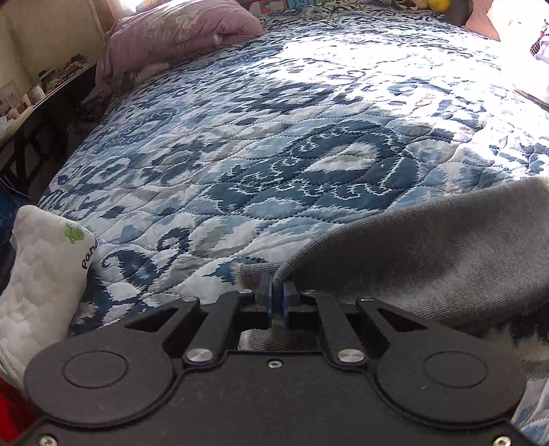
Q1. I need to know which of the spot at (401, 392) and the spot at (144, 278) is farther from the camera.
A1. spot at (144, 278)

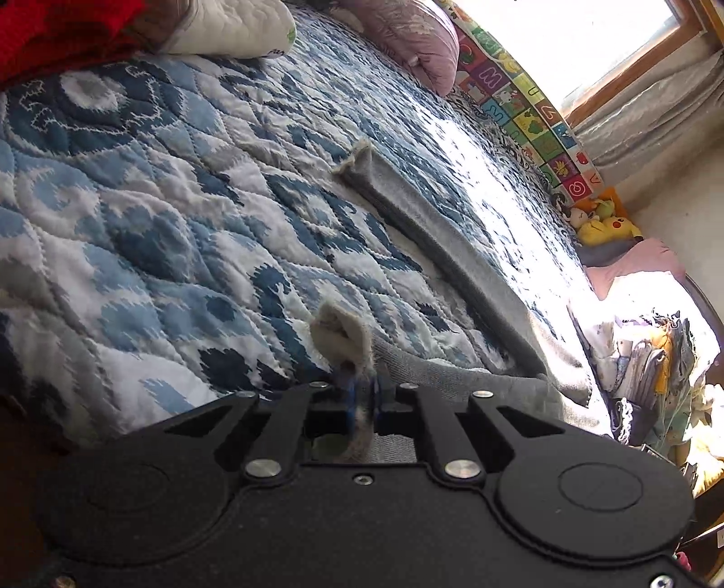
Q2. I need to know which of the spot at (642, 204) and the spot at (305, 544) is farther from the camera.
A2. spot at (642, 204)

